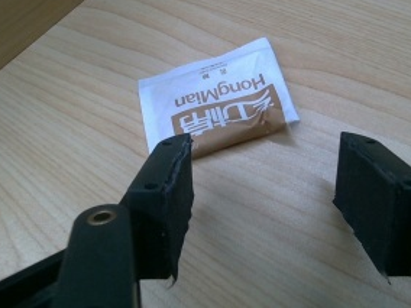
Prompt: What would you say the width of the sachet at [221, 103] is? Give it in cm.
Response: 6.0 centimetres

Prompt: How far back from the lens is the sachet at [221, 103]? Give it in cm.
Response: 12.7 centimetres

